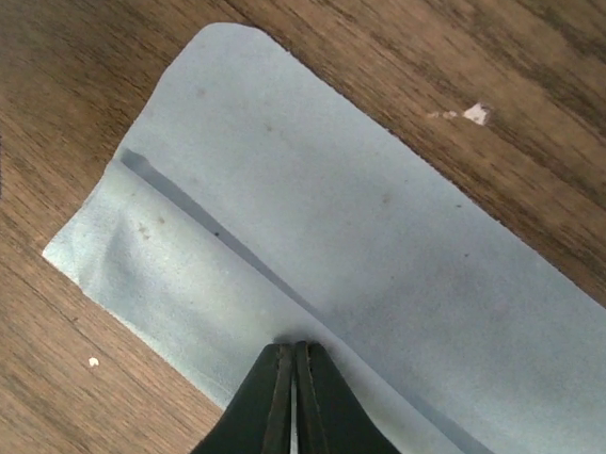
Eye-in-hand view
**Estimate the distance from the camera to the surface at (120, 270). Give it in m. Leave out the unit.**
0.097

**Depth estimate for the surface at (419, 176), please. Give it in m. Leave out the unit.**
0.086

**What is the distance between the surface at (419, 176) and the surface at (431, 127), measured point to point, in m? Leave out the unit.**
0.010

